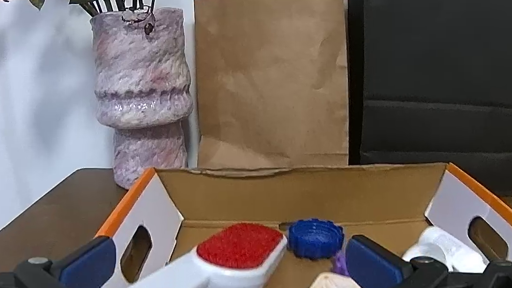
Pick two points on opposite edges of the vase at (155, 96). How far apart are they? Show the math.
Actual span ≈ 12.2 cm
Endpoints: (97, 101), (190, 94)
Span in pixels = sqrt((190 - 97)^2 + (101 - 94)^2) = 93 px
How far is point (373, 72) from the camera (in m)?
0.395
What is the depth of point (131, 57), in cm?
41.0
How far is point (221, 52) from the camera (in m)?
0.474
